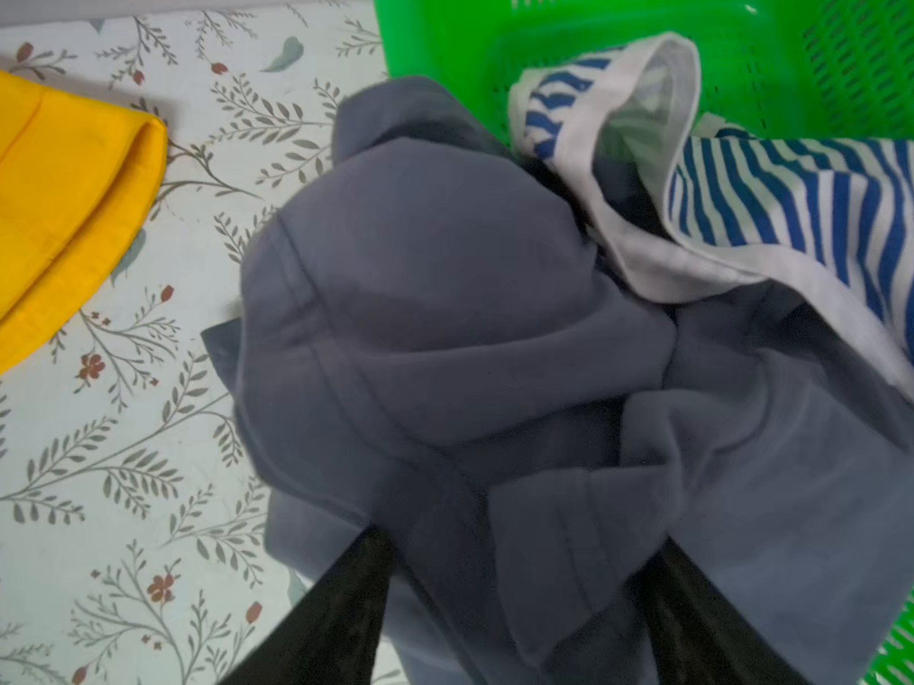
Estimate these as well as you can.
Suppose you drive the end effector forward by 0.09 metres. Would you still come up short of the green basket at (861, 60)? yes
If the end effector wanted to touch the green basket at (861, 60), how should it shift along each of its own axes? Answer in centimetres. right 18.3 centimetres, up 12.0 centimetres, forward 18.2 centimetres
